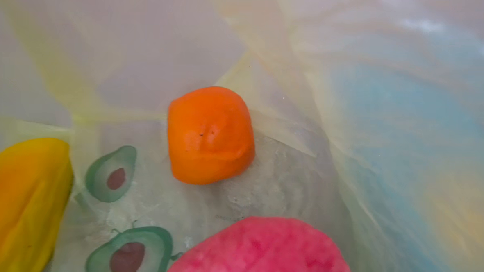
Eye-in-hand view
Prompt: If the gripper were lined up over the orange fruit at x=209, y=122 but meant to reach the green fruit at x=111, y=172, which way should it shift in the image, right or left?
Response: left

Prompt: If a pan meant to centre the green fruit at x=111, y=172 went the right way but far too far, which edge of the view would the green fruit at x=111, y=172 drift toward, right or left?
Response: right

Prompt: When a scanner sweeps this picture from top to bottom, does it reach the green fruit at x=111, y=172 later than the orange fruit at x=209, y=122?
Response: yes

